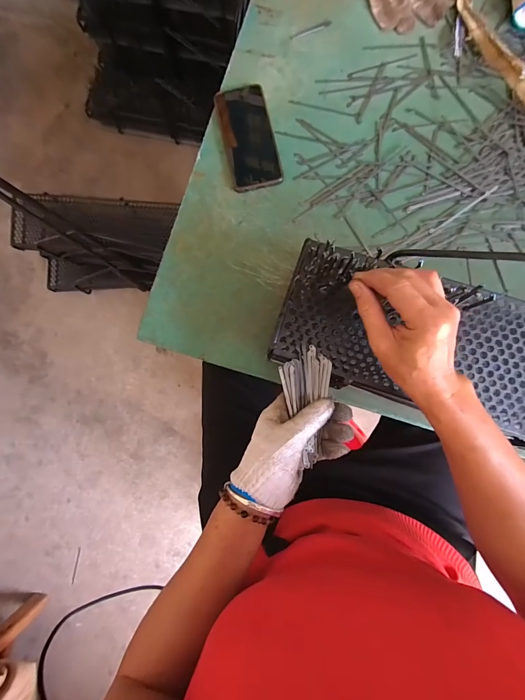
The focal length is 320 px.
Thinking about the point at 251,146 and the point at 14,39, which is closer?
the point at 251,146

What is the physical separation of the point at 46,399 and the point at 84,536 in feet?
1.56

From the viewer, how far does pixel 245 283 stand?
45.9cm

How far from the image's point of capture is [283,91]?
493 millimetres

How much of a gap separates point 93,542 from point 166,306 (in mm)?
983

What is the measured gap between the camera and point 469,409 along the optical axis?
0.28 meters

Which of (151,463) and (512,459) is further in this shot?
(151,463)

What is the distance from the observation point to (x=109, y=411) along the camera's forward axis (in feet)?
3.53

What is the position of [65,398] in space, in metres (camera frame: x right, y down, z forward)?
(-0.692, 0.171, 1.124)

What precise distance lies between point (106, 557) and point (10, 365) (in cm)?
73.6

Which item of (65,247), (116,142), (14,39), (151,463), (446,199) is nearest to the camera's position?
(446,199)

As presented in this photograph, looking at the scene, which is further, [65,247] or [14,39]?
[14,39]

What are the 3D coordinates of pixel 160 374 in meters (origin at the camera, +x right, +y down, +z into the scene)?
(-0.341, 0.081, 1.073)

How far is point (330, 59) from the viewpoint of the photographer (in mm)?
513

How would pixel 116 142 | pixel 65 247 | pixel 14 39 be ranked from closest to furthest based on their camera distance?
pixel 65 247 → pixel 116 142 → pixel 14 39

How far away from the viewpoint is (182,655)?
275 mm

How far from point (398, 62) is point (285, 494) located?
0.65 m

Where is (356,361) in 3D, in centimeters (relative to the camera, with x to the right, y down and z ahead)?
(10.4, 1.3, 35.4)

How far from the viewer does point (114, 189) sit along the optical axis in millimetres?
1236

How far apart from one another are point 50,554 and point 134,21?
179.1 centimetres

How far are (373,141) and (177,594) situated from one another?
24.66 inches

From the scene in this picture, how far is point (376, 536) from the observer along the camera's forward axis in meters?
0.35

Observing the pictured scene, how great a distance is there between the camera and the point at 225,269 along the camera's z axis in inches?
18.14
